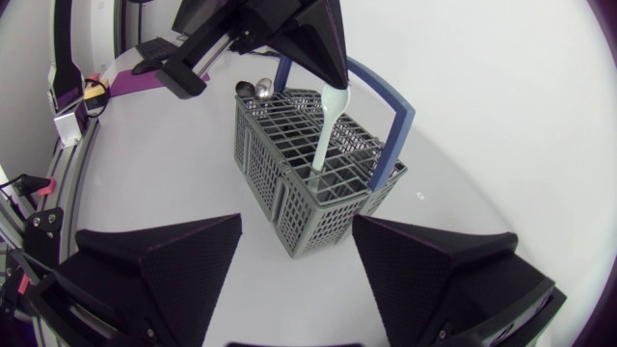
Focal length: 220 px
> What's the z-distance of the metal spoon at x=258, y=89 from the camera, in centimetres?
about 29.4 cm
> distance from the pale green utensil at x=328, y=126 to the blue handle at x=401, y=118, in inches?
about 2.5 in
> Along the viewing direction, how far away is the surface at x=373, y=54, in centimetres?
about 74.2 cm
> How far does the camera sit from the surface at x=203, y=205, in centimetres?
about 28.9 cm
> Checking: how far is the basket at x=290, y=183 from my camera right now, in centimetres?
about 21.4 cm
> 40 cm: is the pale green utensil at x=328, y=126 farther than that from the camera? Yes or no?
no
